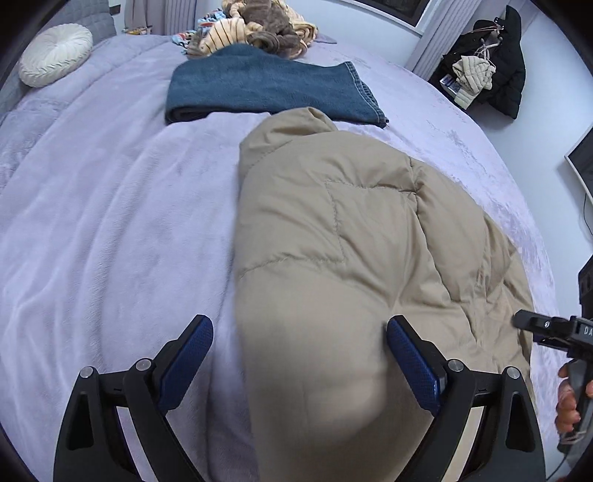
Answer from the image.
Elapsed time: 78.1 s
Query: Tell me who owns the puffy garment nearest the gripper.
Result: I can't tell who owns it from the photo.
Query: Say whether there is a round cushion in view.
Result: Yes, there is a round cushion in view.
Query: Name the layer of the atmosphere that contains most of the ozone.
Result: The stratosphere
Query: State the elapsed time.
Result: 78.1 s
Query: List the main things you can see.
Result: Bed, beige padded jacket, folded denim, round cushion, pile of fabrics, hanging dark coat, gripper jaws, part of a hand
Query: What distance is the spot at pixel x=291, y=159 from the camera at? [cm] Answer in JSON.
Result: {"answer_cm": 15.2}
Query: From the camera's point of view, which is nearer: the padded beige jacket at pixel x=333, y=230 or the bed at pixel x=111, y=222? Answer in JSON.
Result: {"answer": "padded beige jacket"}
